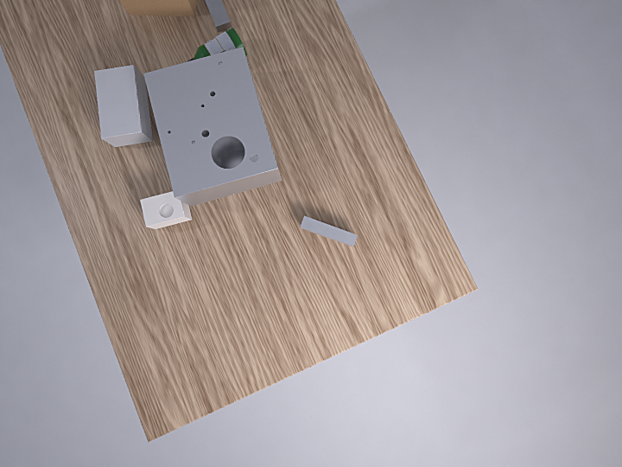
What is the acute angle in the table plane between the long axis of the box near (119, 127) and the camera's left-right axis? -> 80°
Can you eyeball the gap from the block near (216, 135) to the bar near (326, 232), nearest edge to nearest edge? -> 0.08 m
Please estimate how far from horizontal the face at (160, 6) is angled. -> 90°
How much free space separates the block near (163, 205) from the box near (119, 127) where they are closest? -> 0.11 m
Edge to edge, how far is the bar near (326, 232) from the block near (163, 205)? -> 0.20 m
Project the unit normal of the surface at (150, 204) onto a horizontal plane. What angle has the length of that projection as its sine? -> 0°
